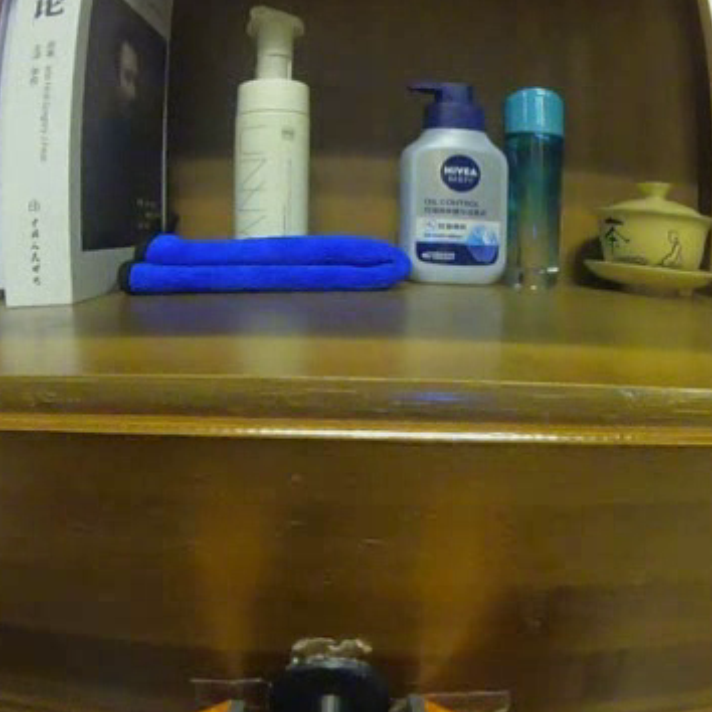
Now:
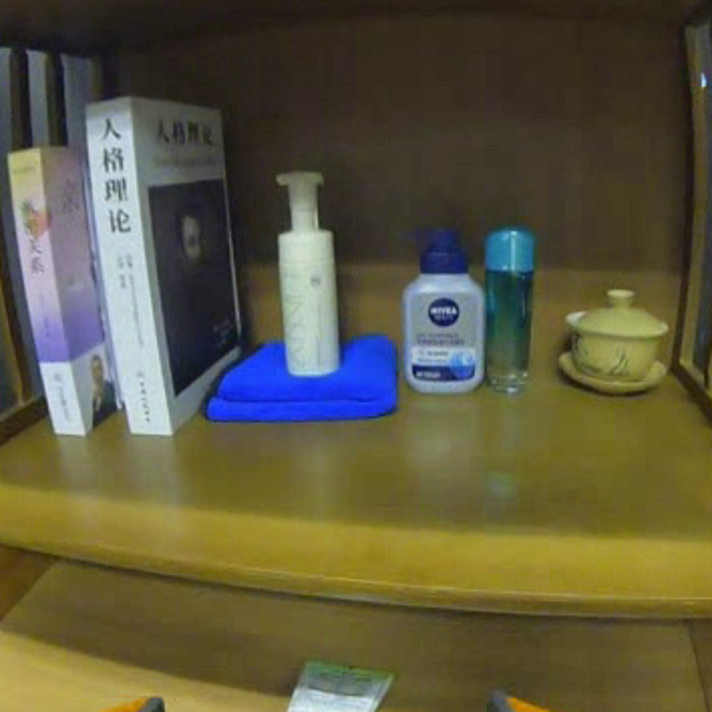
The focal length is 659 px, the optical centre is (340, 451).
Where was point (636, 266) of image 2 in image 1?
[652, 177]
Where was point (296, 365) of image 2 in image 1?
[257, 233]
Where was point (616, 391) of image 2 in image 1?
[662, 286]
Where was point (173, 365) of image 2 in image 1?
[85, 216]
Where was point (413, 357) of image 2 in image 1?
[418, 231]
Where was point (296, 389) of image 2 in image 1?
[265, 250]
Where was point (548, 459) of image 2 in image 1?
[663, 324]
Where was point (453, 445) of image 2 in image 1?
[521, 311]
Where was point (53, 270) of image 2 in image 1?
out of view
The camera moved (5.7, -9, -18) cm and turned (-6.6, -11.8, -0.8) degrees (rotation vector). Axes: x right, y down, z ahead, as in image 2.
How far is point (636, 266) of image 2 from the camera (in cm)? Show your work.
Match in image 1: (652, 177)
Lens distortion: too large to triangulate
Depth ≈ 50.8 cm
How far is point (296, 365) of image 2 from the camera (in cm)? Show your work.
Match in image 1: (257, 233)
Lens distortion: too large to triangulate
Depth ≈ 51.1 cm
